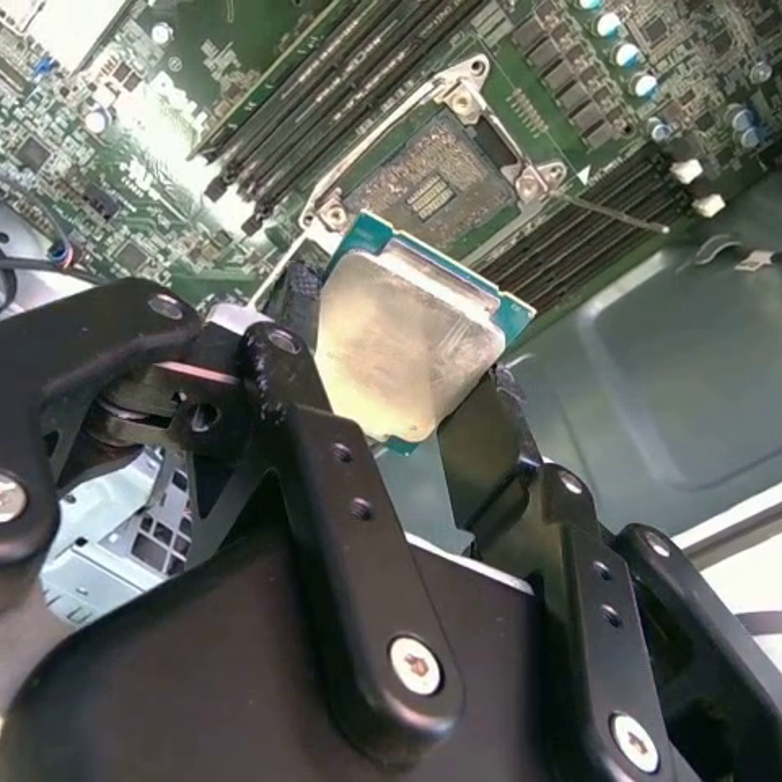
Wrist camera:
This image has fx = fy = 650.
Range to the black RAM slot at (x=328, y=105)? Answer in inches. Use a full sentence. Along the camera's viewing axis, the black RAM slot at (x=328, y=105) is 10.3 in out.
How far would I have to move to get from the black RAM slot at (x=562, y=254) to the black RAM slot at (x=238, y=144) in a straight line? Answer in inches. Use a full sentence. A straight line from the black RAM slot at (x=562, y=254) to the black RAM slot at (x=238, y=144) would be 6.0 in long.
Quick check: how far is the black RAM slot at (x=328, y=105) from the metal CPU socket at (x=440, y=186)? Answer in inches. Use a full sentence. The 3D distance between the black RAM slot at (x=328, y=105) and the metal CPU socket at (x=440, y=186) comes to 2.3 in.
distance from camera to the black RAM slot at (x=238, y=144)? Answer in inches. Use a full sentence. The black RAM slot at (x=238, y=144) appears at a camera distance of 10.6 in.
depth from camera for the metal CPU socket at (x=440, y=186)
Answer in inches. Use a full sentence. The metal CPU socket at (x=440, y=186) is at a depth of 11.0 in.
